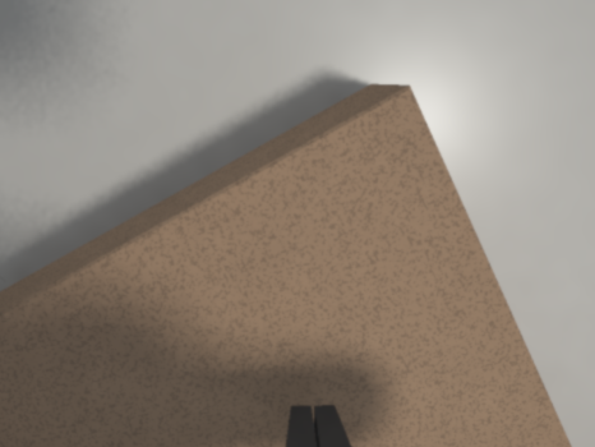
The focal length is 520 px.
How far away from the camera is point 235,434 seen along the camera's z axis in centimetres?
14.7

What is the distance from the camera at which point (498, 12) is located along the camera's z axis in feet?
0.538

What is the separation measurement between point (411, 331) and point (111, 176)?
10.5cm

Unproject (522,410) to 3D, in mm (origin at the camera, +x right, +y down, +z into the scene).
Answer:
(66, 55, 154)

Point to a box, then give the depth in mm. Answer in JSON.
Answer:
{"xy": [264, 330], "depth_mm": 139}

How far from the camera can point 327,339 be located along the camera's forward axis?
14.2 centimetres

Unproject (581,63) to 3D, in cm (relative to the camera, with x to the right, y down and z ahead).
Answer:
(9.1, -5.1, 17.1)

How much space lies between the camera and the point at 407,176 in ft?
0.432

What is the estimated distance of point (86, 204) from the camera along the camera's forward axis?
16.7 cm

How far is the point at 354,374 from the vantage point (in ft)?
0.477

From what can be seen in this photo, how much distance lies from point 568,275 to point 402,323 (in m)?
0.085

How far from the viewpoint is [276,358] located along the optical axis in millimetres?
142

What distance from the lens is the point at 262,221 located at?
0.430 feet
